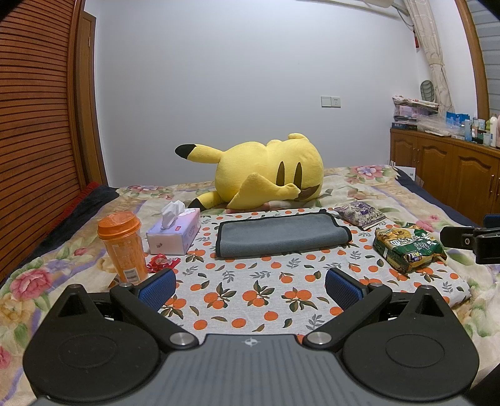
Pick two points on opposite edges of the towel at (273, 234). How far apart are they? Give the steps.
Physical size ≈ 30.1 cm
Endpoints: (215, 242), (346, 226)
Size in pixels = √((346 − 215)² + (242 − 226)²) = 132 px
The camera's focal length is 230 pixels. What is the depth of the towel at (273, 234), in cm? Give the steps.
Distance = focal length × physical size ÷ size in pixels = 230 × 30.1 ÷ 132 = 52.4 cm
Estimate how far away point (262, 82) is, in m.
1.597
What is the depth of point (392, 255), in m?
0.402
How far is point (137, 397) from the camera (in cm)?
3.5
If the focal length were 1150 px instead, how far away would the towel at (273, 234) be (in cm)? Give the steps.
Distance = focal length × physical size ÷ size in pixels = 1150 × 30.1 ÷ 132 = 262.2 cm
